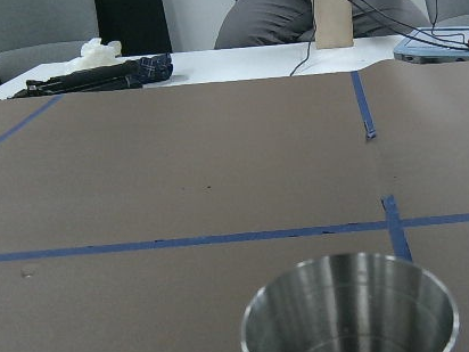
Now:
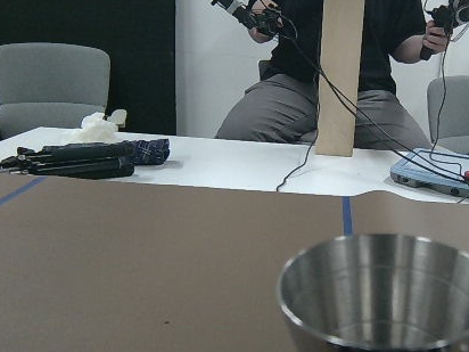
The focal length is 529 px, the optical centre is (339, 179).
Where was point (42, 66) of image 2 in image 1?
[27, 8]
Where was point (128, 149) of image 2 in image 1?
[132, 67]
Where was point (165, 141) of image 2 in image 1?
[167, 55]
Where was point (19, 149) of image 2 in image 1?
[28, 82]
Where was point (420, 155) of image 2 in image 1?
[422, 32]
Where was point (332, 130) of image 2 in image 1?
[330, 22]
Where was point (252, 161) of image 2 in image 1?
[255, 64]
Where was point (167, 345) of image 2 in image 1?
[214, 203]
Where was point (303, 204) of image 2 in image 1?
[314, 82]
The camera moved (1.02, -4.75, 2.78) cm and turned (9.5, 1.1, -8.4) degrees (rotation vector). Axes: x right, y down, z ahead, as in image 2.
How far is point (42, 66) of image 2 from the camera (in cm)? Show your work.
Match in image 1: (27, 8)
Lens distortion: small
Corrected for the turn = (27, 8) rotated by (-9.5, -1.1, 8.4) degrees = (49, 57)
Disparity in y = 57 - 66 = -9 px, too small to triangulate
Estimated depth ≈ 221.1 cm
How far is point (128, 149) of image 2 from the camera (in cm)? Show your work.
Match in image 1: (132, 67)
Lens distortion: small
Corrected for the turn = (132, 67) rotated by (-9.5, -1.1, 8.4) degrees = (138, 127)
Disparity in y = 127 - 149 = -22 px
Pixels from centre = 127 - 179 = -52 px
Depth = (focal length * move down - pixels from centre * move ahead) / disparity = (529 * (-4.75) - (-52) * 2.78) / (-22) = (-2512.75 - (-144.56)) / (-22) = -2368.19 / (-22) = 107.6 cm
